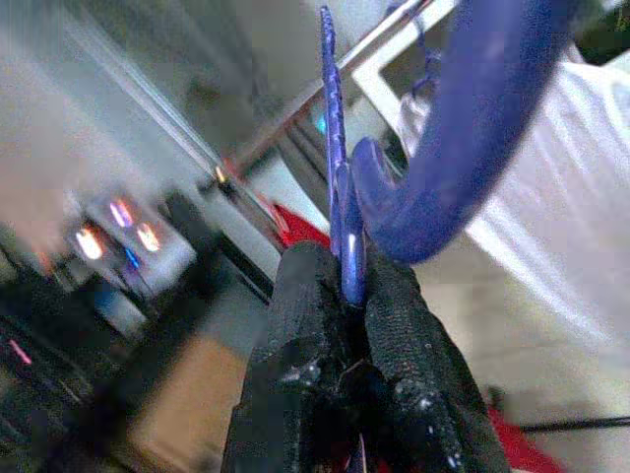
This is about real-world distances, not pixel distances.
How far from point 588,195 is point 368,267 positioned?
462mm

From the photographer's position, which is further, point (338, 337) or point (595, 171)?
point (595, 171)

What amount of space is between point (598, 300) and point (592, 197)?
0.188 metres

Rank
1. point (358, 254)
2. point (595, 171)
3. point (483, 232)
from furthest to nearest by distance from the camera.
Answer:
point (483, 232) > point (595, 171) > point (358, 254)

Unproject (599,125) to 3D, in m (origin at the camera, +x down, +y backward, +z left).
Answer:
(-0.097, -0.365, -0.262)

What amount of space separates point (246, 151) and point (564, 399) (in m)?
0.910

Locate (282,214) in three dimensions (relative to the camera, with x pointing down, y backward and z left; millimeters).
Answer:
(-27, -636, 54)

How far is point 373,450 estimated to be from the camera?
59 mm

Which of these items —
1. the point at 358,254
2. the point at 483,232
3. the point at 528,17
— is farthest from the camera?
the point at 483,232

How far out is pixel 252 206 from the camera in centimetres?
65.9

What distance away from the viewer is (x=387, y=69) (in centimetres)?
104.8

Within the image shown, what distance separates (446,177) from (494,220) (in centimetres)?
55.5

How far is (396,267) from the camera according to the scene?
7.6cm

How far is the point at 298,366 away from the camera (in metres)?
0.058

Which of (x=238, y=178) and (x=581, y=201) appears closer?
(x=581, y=201)

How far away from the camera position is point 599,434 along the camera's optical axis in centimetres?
82.5

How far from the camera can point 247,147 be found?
23.17 inches

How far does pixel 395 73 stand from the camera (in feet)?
3.435

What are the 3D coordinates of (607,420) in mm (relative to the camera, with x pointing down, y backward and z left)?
(397, -833, -613)

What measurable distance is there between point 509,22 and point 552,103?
408mm

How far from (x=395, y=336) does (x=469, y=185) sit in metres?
0.026

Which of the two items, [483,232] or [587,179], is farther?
[483,232]

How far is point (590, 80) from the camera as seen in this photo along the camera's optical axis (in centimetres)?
34.3
